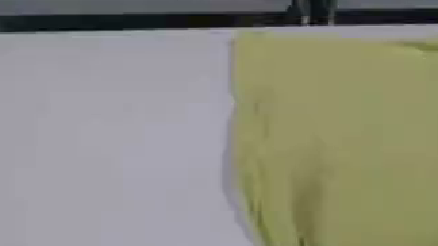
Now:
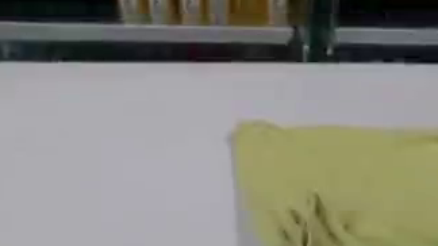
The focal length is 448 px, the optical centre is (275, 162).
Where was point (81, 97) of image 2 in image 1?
[47, 71]
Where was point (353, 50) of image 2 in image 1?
[356, 18]
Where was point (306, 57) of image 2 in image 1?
[306, 24]
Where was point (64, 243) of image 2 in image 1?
out of view
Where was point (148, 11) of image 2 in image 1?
out of view
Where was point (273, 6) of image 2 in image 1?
out of view
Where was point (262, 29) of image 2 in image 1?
out of view
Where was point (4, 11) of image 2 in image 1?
out of view
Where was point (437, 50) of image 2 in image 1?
out of view
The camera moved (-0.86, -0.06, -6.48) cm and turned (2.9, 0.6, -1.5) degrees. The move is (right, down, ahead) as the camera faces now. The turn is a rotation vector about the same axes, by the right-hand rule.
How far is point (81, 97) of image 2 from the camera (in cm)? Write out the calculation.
Match in image 1: (47, 71)
Lens distortion: small
Without the rotation = (47, 71) rotated by (-2.9, -0.6, 1.5) degrees = (45, 88)
Parallax in x = 45 - 81 = -36 px
Pixels from centre = 45 - 275 = -230 px
Depth = (focal length * move right - pixels from centre * move ahead) / parallax = (448 * (-0.86) - (-230) * (-6.48)) / (-36) = (-385.28 - 1490.4) / (-36) = -1875.68 / (-36) = 52.1 cm
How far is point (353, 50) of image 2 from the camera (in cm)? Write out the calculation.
Match in image 1: (356, 18)
Lens distortion: small
Without the rotation = (356, 18) rotated by (-2.9, -0.6, 1.5) degrees = (353, 45)
Parallax in y = 45 - 50 = -5 px, too small to triangulate
Estimated depth ≈ 140.7 cm
